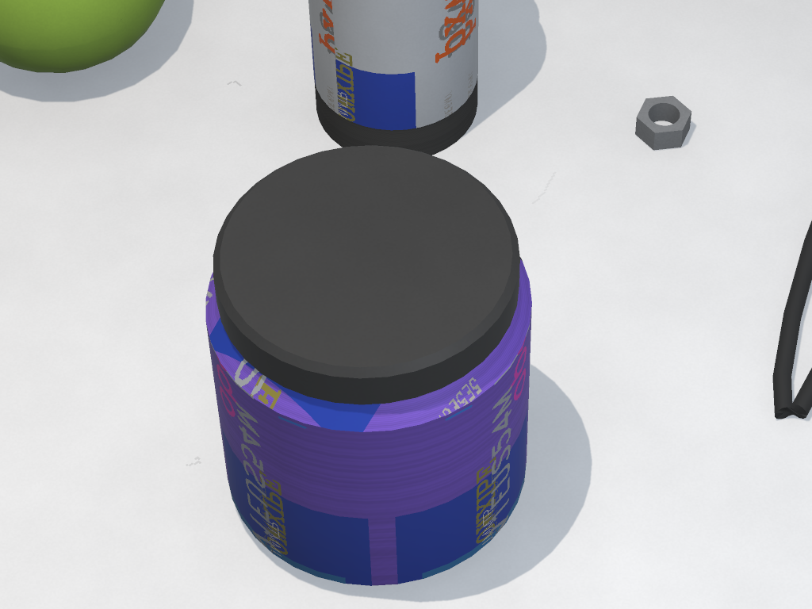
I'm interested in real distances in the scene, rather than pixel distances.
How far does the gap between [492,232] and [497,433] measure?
0.055 metres

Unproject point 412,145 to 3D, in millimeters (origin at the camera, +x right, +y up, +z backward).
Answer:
(2, 52, -757)

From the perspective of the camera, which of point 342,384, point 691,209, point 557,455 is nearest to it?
point 342,384

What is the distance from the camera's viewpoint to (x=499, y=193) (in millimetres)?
752

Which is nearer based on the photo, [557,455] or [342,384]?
[342,384]

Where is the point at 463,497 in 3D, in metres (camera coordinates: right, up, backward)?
(0.016, -0.053, -0.630)

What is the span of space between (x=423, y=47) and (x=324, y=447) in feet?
0.566

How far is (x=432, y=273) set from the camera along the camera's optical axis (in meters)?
0.601

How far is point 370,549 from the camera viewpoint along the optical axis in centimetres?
63.6

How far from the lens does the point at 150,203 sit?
0.753 m

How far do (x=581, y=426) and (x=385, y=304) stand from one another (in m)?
0.119

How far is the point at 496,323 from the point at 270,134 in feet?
0.655

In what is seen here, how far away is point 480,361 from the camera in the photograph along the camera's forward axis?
0.597m

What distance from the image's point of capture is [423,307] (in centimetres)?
59.4

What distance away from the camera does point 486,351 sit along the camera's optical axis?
597mm

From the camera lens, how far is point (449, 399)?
59.7cm

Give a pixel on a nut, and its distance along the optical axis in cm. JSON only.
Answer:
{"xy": [664, 112], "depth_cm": 76.9}

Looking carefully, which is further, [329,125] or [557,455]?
[329,125]
